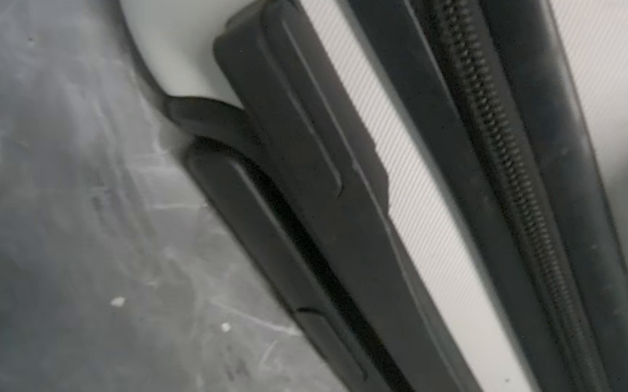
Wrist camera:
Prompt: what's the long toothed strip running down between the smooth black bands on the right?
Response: it's a zipper.

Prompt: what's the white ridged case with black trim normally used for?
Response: it looks like a suitcase, which is used for carrying clothes and belongings on trips.

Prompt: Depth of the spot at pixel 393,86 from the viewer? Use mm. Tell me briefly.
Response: Roughly 118mm.

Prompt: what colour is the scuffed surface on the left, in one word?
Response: grey

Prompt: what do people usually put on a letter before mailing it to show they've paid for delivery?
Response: a postage stamp

